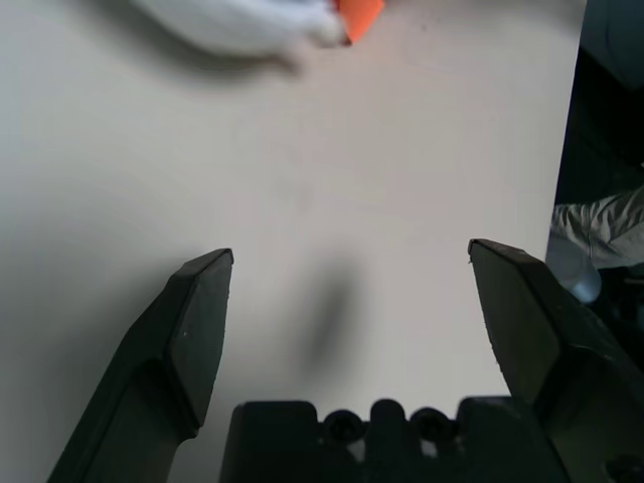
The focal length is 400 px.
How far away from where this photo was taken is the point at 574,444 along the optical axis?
7.7cm

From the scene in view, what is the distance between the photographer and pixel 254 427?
2.62 inches

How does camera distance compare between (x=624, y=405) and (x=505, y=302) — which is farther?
(x=505, y=302)

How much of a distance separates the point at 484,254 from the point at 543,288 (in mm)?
23

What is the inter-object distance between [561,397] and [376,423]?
0.140 ft

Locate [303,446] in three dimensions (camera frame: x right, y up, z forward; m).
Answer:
(-0.003, -0.032, 0.063)

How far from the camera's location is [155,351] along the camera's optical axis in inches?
3.03

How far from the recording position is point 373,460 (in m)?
0.06

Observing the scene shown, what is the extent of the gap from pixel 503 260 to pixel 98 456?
9.6cm

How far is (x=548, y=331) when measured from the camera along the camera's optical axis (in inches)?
3.21

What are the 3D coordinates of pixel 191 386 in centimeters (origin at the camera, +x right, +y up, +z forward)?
(-2.8, -3.1, 8.5)

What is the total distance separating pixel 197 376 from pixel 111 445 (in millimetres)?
26

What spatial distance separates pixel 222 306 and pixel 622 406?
92mm

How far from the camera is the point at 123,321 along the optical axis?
11.7 cm

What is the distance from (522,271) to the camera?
0.10 m

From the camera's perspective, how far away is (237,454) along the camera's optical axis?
6.2 centimetres

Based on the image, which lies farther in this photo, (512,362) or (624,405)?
(512,362)

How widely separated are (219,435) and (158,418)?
0.147ft

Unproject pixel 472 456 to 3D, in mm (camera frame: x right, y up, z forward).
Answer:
(23, -33, 61)

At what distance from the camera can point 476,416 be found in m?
0.07

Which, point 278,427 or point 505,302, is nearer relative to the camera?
point 278,427
